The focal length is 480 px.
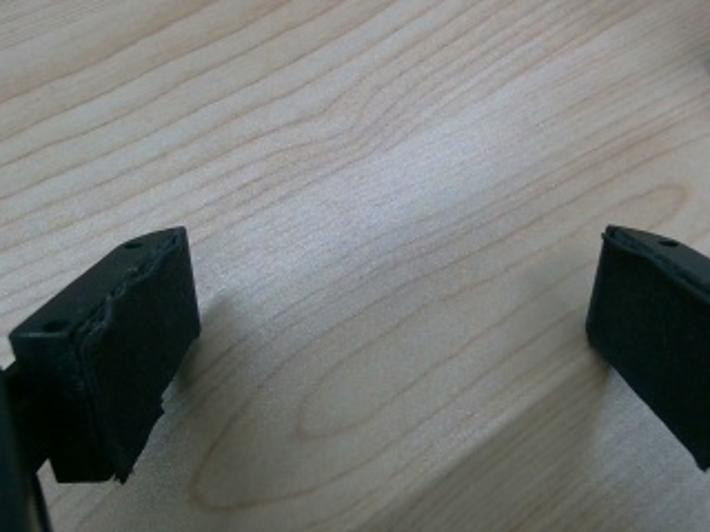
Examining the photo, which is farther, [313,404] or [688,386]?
[313,404]

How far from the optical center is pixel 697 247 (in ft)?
0.35

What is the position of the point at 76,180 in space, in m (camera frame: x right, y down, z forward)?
(-0.066, -0.020, 0.114)

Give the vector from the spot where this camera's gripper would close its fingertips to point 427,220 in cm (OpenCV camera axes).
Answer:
(1.0, -0.6, 0.3)

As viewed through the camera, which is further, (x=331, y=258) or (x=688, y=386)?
(x=331, y=258)

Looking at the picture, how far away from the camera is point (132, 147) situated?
118mm

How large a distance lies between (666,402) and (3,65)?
0.17 m

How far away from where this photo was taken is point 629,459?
0.09 m

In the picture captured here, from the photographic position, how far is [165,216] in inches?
4.35

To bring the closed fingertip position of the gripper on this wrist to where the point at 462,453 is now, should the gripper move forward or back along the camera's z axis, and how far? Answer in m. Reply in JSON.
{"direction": "back", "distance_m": 0.018}

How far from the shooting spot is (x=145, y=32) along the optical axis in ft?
0.44

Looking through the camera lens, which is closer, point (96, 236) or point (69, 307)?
point (69, 307)

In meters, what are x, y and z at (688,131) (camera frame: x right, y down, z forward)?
(0.085, -0.034, 0.120)

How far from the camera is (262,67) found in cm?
12.9

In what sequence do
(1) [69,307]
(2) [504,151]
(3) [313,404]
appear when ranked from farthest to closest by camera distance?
(2) [504,151] > (3) [313,404] > (1) [69,307]

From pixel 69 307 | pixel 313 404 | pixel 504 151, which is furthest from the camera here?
pixel 504 151

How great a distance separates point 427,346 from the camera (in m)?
0.10

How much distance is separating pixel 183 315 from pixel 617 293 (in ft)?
0.24

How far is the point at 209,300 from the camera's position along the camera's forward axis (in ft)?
0.34

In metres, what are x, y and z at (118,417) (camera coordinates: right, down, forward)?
(-0.033, 0.021, 0.067)

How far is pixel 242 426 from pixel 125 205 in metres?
0.06

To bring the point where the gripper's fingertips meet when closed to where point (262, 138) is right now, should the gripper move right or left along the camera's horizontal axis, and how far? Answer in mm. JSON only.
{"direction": "left", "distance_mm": 29}

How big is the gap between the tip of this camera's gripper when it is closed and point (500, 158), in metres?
0.04

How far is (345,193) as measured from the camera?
11.3cm

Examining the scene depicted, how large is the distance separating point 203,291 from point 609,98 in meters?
0.11

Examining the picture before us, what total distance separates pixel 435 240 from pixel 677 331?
0.169 ft

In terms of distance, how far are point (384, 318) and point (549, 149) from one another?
6.0 centimetres
